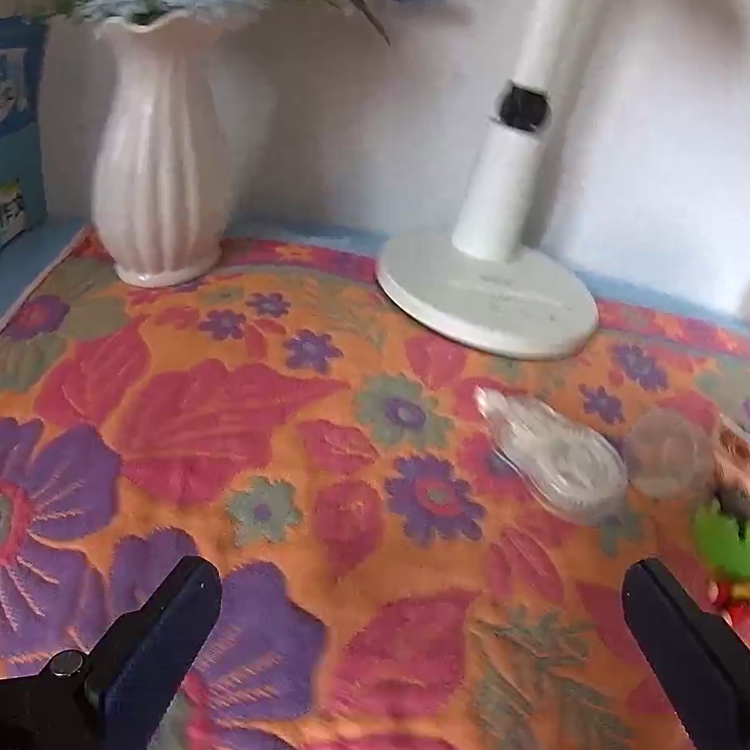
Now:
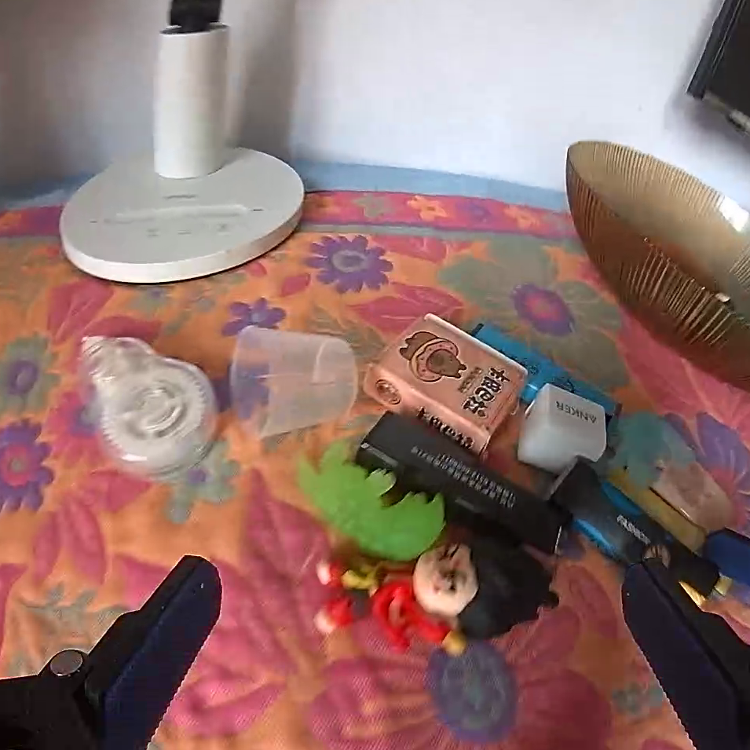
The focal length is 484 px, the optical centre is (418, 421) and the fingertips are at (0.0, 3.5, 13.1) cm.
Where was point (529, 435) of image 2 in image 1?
out of view
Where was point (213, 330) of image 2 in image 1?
[577, 405]
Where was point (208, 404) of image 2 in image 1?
[618, 465]
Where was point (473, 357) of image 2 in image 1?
out of view
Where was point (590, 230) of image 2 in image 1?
out of view
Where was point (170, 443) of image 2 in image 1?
[602, 493]
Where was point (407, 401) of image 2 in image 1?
[728, 478]
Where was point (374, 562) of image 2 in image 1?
[746, 580]
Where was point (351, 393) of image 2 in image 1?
[708, 468]
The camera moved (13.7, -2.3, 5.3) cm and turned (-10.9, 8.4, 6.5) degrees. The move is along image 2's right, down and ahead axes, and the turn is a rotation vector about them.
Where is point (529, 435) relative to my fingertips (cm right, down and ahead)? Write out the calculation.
Match in image 1: out of view, so can't triangulate
Depth by eye ≈ 18.8 cm
Right of the camera = (x − centre x) × depth / focal length = (529 − 418) × 18.8 / 484 = 4.3 cm
Down from the camera = (y − centre y) × depth / focal length = (435 − 421) × 18.8 / 484 = 0.5 cm
Offset = (right, down, depth) − fingertips = (4.3, 0.5, 18.8) − (0.0, 3.5, 13.1) = (4.3, -3.0, 5.7) cm
Would closing now pinch that exact spot? no
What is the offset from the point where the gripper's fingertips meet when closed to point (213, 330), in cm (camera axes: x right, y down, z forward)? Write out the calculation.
Match in image 1: (577, 405)
Lens distortion: too large to triangulate
Depth by eye ≈ 20.4 cm
Right of the camera ≈ -9.4 cm
Down from the camera ≈ -4.2 cm
Offset = (right, down, depth) − fingertips = (-9.4, -4.2, 20.4) − (0.0, 3.5, 13.1) = (-9.4, -7.7, 7.3) cm
Would closing now pinch that exact spot? no
